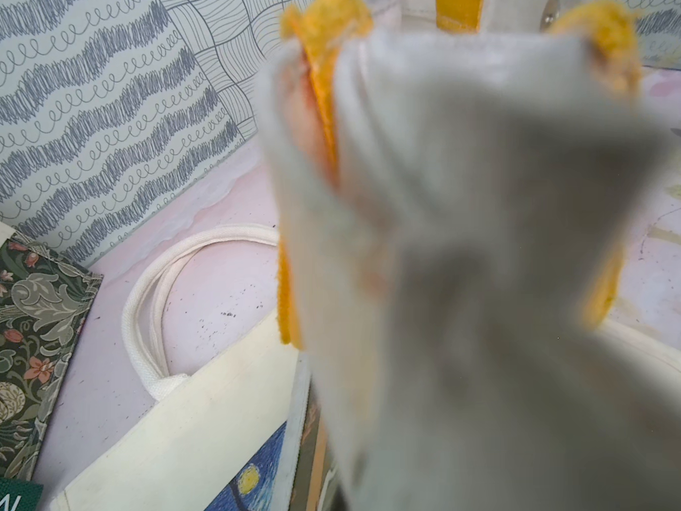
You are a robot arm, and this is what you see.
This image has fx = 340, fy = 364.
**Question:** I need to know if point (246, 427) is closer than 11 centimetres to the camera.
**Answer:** no

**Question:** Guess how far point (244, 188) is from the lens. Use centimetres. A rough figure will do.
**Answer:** Looks like 50 centimetres.

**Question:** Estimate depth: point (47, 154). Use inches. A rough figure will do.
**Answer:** Maybe 18 inches.

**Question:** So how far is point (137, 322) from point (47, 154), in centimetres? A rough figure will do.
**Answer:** Somewhere around 26 centimetres.

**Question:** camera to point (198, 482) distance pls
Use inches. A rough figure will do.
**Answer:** Around 11 inches.

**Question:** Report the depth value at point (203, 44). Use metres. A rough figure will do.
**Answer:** I'd estimate 0.52 metres.

